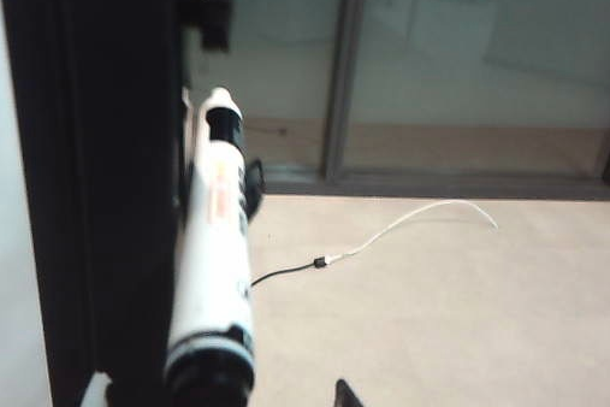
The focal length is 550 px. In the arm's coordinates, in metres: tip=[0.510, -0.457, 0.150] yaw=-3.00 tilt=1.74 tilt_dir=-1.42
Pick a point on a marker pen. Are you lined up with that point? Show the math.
Marker pen: pixel (211, 260)
Where the gripper would land, going straight down: (222, 387)
Offset right in the image ≈ -0.004 m
Offset up in the image ≈ 0.019 m
Image right, in the arm's axes = (cos(yaw), sin(yaw)) = (cos(-3.00), sin(-3.00)) = (-0.990, -0.141)
Image up, in the arm's axes = (-sin(yaw), cos(yaw)) = (0.141, -0.990)
Move = offset right · image right + offset up · image up = -0.004 · (-0.990, -0.141) + 0.019 · (0.141, -0.990) = (0.007, -0.018) m
New position = tip + move = (0.510, -0.457) + (0.007, -0.018) = (0.517, -0.475) m
Length of the move = √(0.007² + (-0.018)²) = 0.019 m
Lined up (within 0.02 m)? 0.019 < 0.02, so yes
